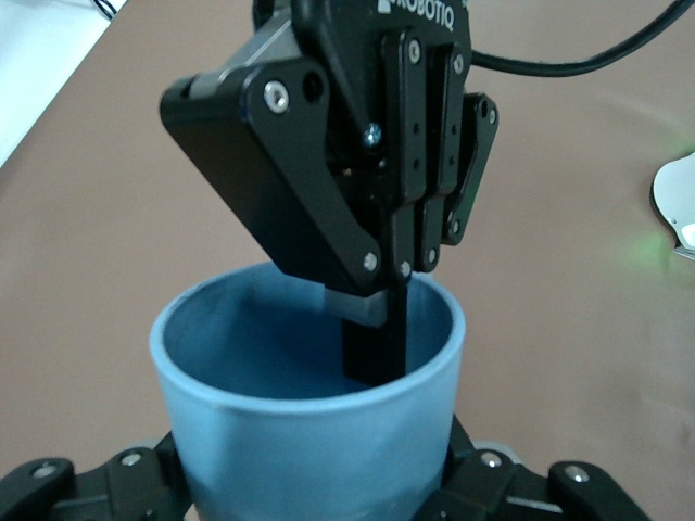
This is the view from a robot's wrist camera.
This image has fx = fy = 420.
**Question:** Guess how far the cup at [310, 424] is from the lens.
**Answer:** From the viewpoint of this photo, the cup at [310, 424] is 0.083 metres away.

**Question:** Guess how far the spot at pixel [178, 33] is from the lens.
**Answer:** From the viewpoint of this photo, the spot at pixel [178, 33] is 0.681 metres away.

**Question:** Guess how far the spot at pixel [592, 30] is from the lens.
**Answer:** From the viewpoint of this photo, the spot at pixel [592, 30] is 0.786 metres away.

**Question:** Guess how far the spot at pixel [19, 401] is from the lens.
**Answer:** From the viewpoint of this photo, the spot at pixel [19, 401] is 0.504 metres away.

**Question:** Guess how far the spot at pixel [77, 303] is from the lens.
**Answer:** From the viewpoint of this photo, the spot at pixel [77, 303] is 0.544 metres away.

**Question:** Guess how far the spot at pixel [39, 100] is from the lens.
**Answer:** From the viewpoint of this photo, the spot at pixel [39, 100] is 0.618 metres away.

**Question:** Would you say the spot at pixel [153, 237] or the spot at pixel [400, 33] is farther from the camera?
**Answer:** Between the spot at pixel [153, 237] and the spot at pixel [400, 33], the greater distance from the camera belongs to the spot at pixel [153, 237].

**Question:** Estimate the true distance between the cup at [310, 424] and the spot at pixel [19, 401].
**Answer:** distance from the cup at [310, 424] to the spot at pixel [19, 401] is roughly 0.591 metres

